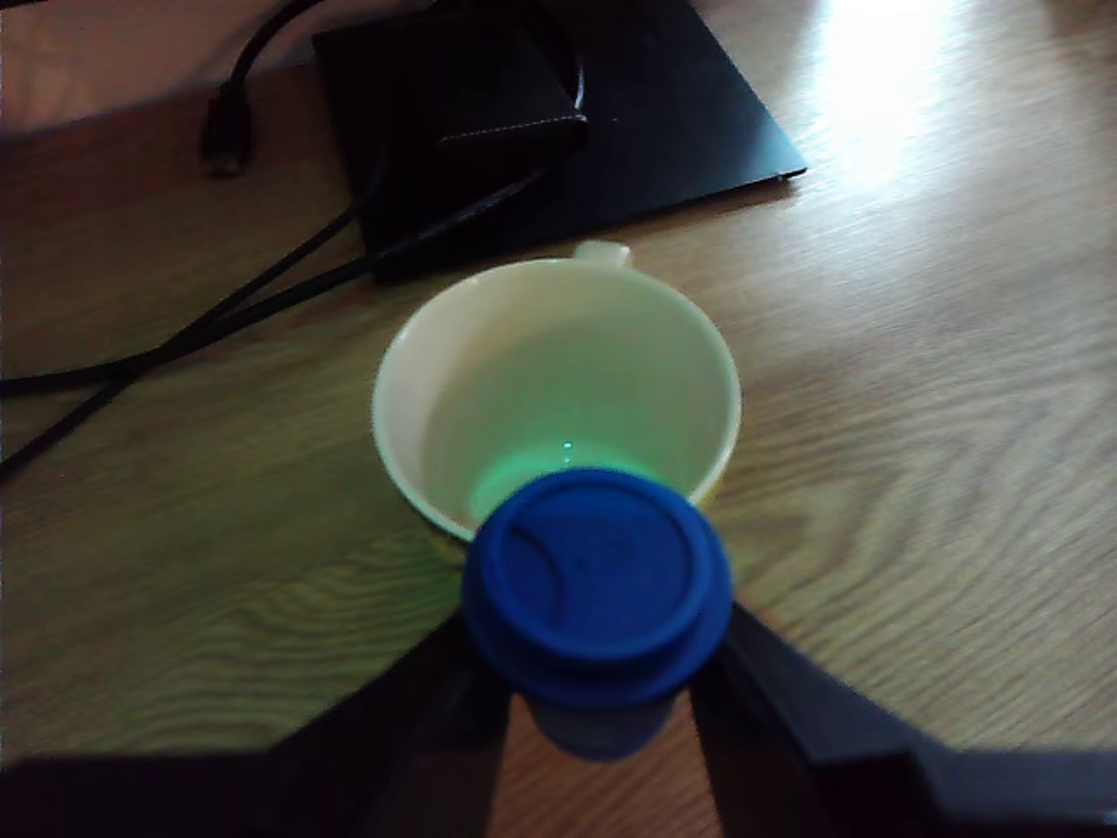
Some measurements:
> What's the actual width across the blue coffee capsule (millimetres)? Return JSON.
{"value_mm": 32}
> Pick the nearer of the blue coffee capsule and the table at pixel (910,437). Return JSON.
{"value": "blue coffee capsule"}
> Find the distance between the coffee cup at pixel (554,393) and the table. Answer in millimetres. Return JSON.
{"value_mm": 118}
